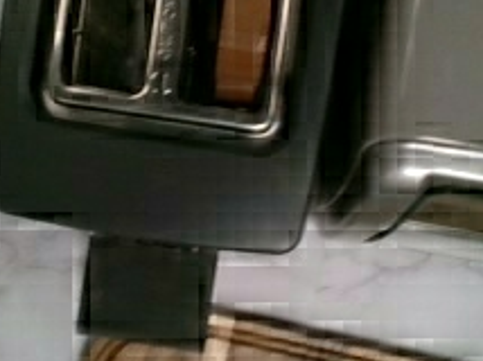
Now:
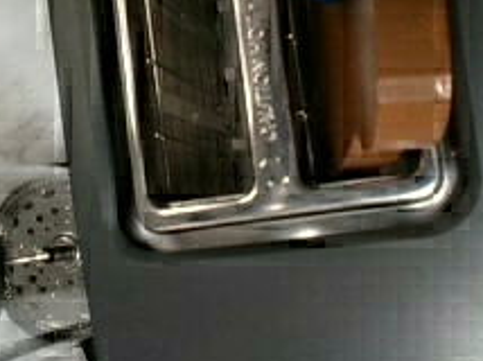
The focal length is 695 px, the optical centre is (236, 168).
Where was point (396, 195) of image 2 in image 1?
[238, 123]
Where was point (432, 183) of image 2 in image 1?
[265, 122]
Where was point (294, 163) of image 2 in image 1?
[176, 82]
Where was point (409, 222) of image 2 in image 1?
[242, 143]
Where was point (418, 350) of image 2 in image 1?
[222, 230]
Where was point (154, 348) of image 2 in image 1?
[33, 186]
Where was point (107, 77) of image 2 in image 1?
out of view
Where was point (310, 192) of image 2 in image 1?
[182, 105]
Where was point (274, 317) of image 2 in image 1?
[129, 185]
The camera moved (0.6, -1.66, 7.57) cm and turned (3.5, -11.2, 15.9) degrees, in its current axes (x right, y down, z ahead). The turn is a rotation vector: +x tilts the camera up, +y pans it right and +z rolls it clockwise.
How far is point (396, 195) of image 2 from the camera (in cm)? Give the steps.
Match in image 1: (238, 123)
Lens distortion: small
Corrected for the turn = (238, 123) rotated by (-3.5, 11.2, -15.9) degrees = (367, 147)
Shift in y = 147 − 195 = -48 px
Pixels from centre = 147 − 168 = -21 px
Depth = (focal length × move down − pixels from centre × move ahead) / shift = (695 × (-1.66) − (-21) × 7.57) / (-48) = (-1153.7 − (-158.97)) / (-48) = -994.73 / (-48) = 20.7 cm
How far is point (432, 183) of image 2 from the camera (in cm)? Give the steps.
Match in image 1: (265, 122)
Lens distortion: small
Corrected for the turn = (265, 122) rotated by (-3.5, 11.2, -15.9) degrees = (394, 138)
Shift in y = 138 − 183 = -45 px
Pixels from centre = 138 − 168 = -30 px
Depth = (focal length × move down − pixels from centre × move ahead) / shift = (695 × (-1.66) − (-30) × 7.57) / (-45) = (-1153.7 − (-227.1)) / (-45) = -926.6 / (-45) = 20.6 cm
